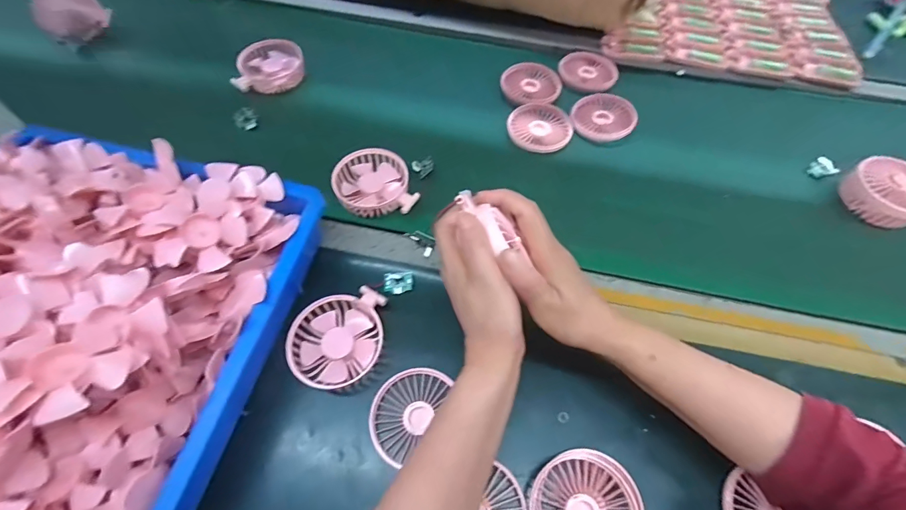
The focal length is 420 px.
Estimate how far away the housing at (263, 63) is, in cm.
61.4
